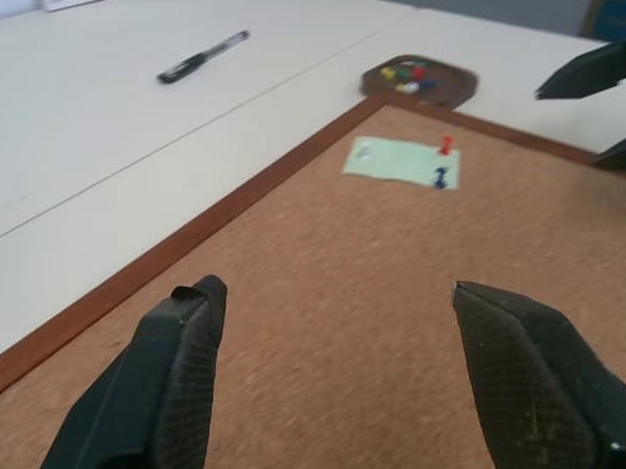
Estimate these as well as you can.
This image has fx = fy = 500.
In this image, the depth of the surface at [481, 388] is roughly 9 centimetres.
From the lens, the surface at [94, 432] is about 6 centimetres away.
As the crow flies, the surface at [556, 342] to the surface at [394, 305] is 17 centimetres.
